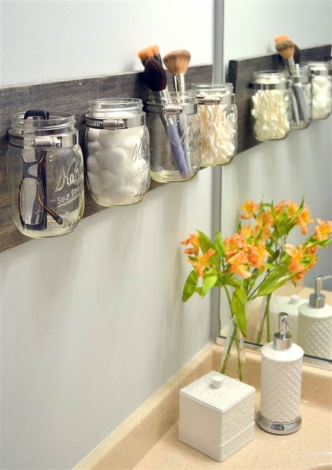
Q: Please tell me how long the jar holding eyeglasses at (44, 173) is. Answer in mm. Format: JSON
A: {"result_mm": 137}
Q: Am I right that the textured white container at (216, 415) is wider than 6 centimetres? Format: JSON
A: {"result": true}
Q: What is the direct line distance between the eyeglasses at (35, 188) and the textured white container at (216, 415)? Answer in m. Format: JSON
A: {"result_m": 0.491}
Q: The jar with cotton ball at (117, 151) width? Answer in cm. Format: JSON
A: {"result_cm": 7.4}
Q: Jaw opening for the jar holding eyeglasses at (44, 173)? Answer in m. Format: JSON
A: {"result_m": 0.082}
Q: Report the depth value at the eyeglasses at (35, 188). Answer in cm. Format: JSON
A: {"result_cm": 107.3}
